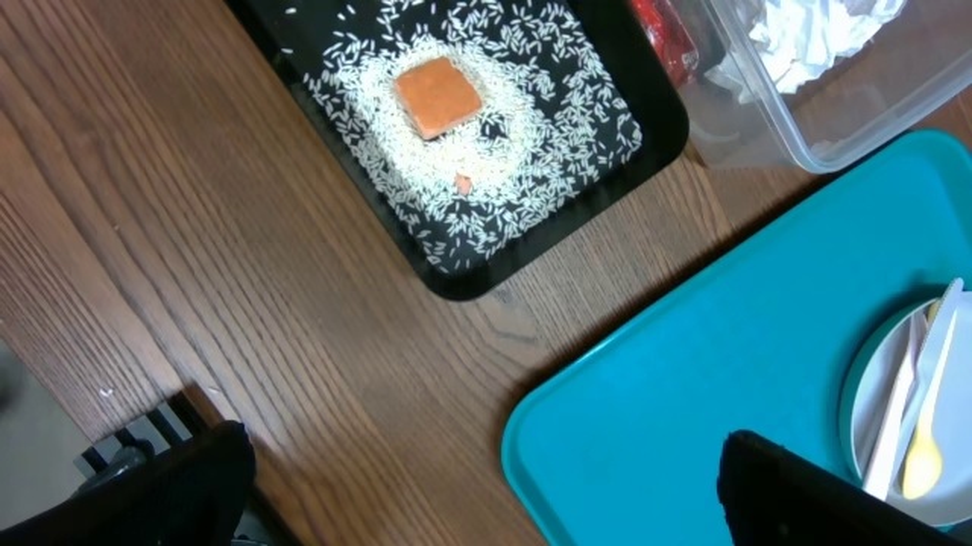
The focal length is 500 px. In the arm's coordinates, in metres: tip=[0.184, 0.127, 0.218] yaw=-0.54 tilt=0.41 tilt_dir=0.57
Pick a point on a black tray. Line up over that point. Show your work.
Black tray: at (448, 273)
Where the gripper would land: (419, 294)
Gap right in the picture ≈ 0.019 m
Gap up in the picture ≈ 0.014 m
Picture right, in the arm's axes = (cos(yaw), sin(yaw)) = (cos(-0.54), sin(-0.54)) = (0.858, -0.514)
Picture up, in the arm's axes = (-sin(yaw), cos(yaw)) = (0.514, 0.858)
Move = gap right · picture right + gap up · picture up = 0.019 · (0.858, -0.514) + 0.014 · (0.514, 0.858) = (0.023, 0.002) m
New position = tip + move = (0.184, 0.127) + (0.023, 0.002) = (0.207, 0.129) m
Distance to move = √(0.023² + 0.002²) = 0.023 m
Already lined up (within 0.02 m)? 0.023 ≥ 0.02, so no
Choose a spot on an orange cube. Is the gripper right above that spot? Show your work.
Orange cube: at (441, 93)
Where the gripper would land: (419, 294)
Gap right in the picture ≈ 0.010 m
Gap up in the picture ≈ 0.119 m
Picture right, in the arm's axes = (cos(yaw), sin(yaw)) = (cos(-0.54), sin(-0.54)) = (0.858, -0.514)
Picture up, in the arm's axes = (-sin(yaw), cos(yaw)) = (0.514, 0.858)
Move = gap right · picture right + gap up · picture up = 0.010 · (0.858, -0.514) + 0.119 · (0.514, 0.858) = (0.070, 0.097) m
New position = tip + move = (0.184, 0.127) + (0.070, 0.097) = (0.254, 0.224) m
Distance to move = √(0.070² + 0.097²) = 0.120 m
Lined up (within 0.02 m)? 0.120 ≥ 0.02, so no
